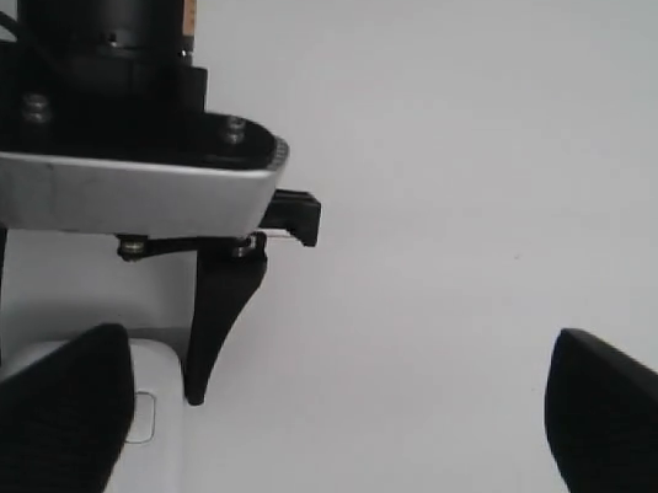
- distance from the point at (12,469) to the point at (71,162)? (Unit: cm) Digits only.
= 7.9
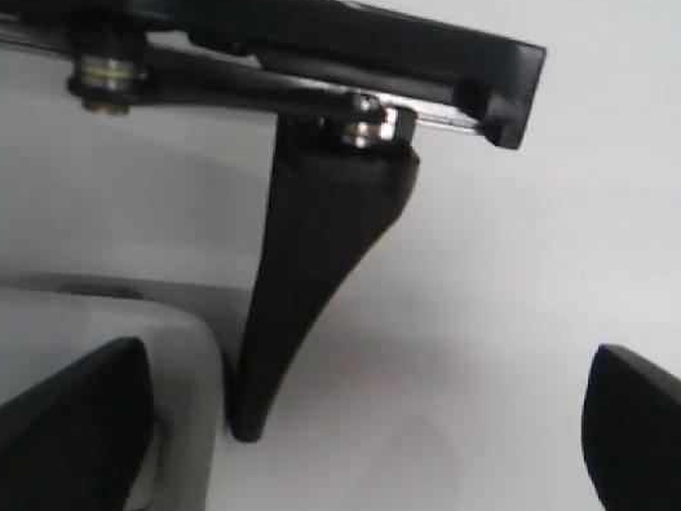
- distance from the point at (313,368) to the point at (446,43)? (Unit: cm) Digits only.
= 8.6
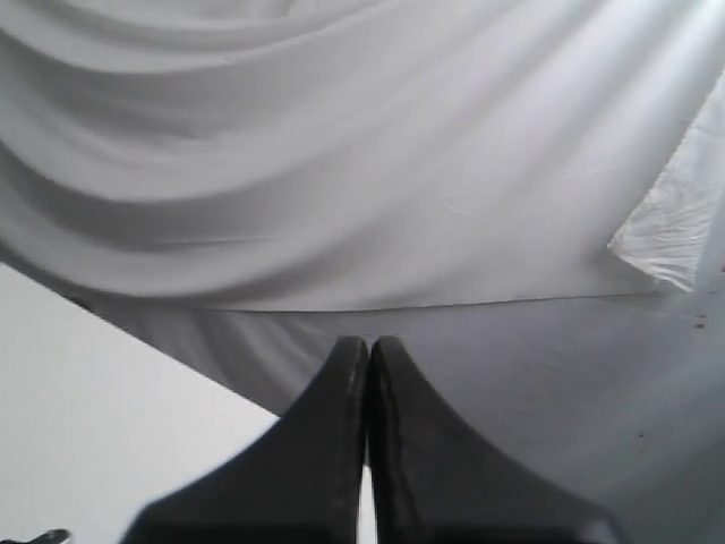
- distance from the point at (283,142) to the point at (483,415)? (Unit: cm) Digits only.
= 76.3
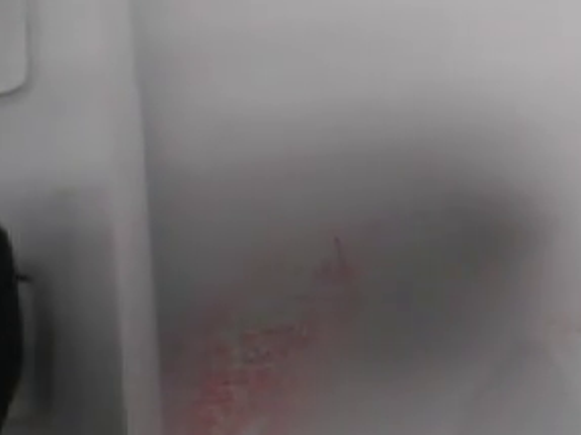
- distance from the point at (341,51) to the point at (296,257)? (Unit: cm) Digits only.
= 3.3
